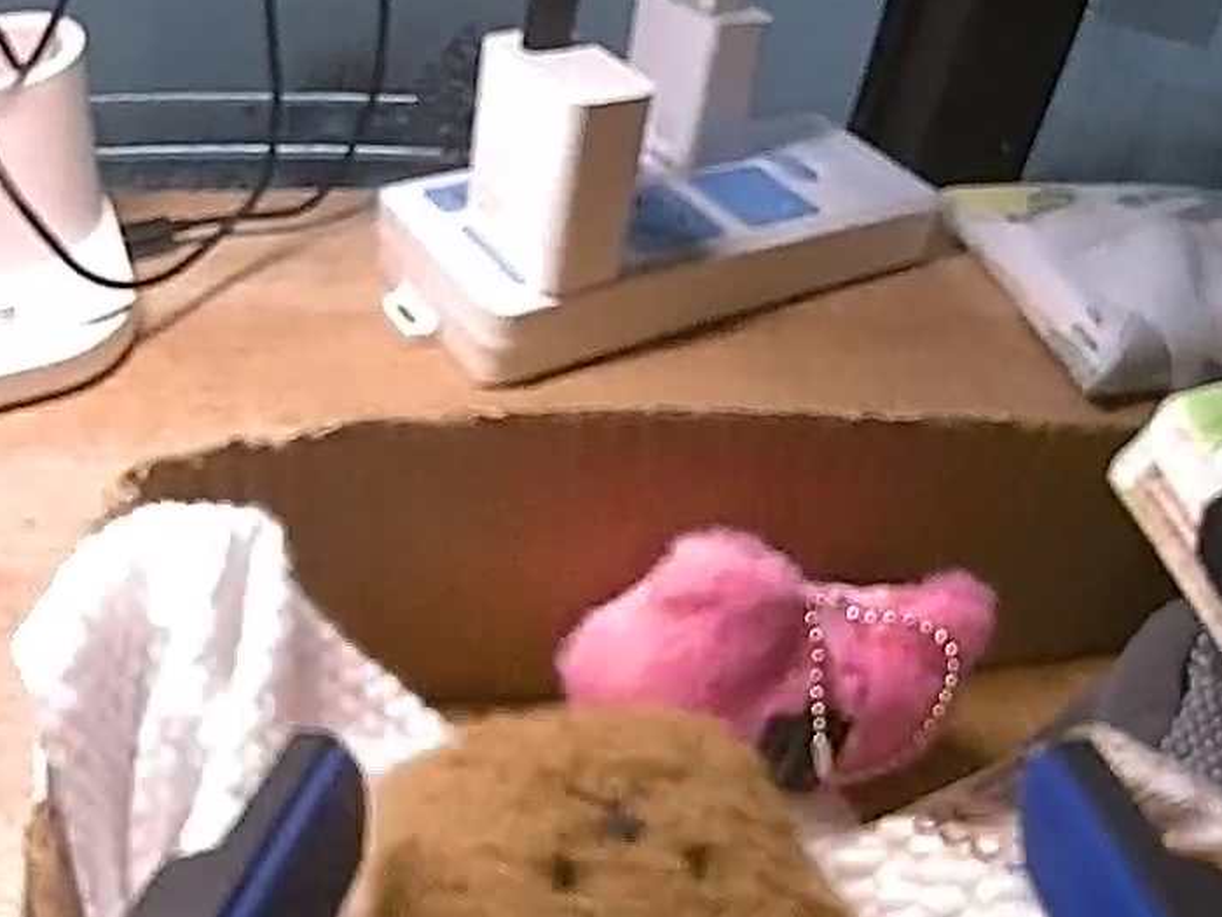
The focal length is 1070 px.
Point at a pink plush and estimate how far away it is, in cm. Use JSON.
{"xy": [762, 645], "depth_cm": 17.6}
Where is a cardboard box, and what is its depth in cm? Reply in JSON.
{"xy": [620, 470], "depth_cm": 18.6}
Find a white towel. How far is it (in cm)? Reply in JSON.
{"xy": [205, 678], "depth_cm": 12.8}
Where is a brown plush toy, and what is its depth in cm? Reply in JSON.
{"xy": [596, 905], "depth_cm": 12.4}
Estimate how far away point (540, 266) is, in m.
0.276
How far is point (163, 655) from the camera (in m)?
0.127
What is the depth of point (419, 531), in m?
0.179
